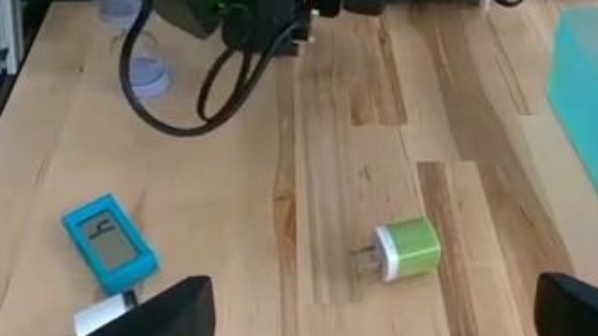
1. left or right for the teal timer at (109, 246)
left
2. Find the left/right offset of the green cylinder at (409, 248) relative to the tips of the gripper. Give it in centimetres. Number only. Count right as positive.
+3.5
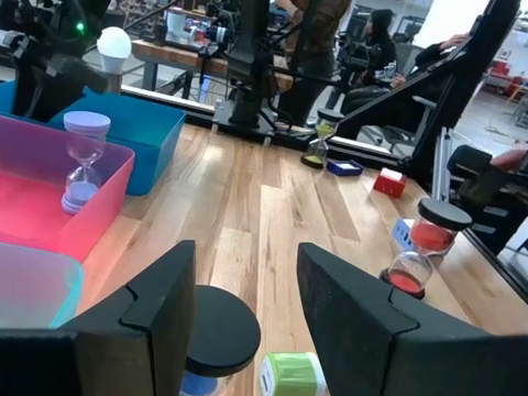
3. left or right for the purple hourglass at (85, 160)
left
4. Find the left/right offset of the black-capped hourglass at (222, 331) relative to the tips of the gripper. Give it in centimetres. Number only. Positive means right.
-0.6
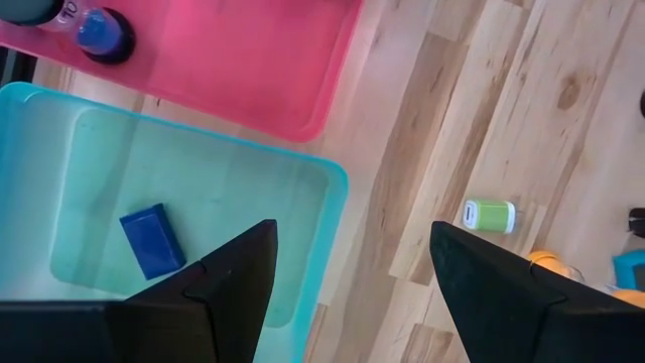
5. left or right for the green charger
right
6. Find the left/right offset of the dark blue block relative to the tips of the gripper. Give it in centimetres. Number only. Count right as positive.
-16.4
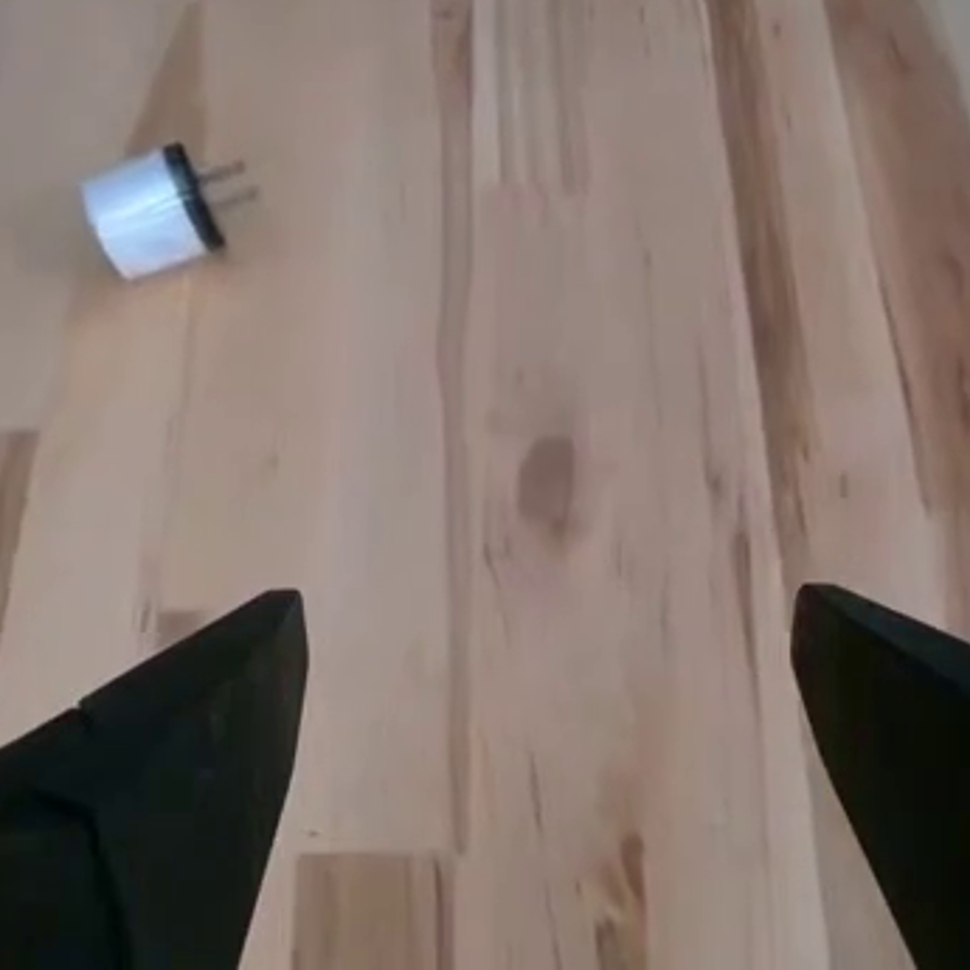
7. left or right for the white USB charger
left
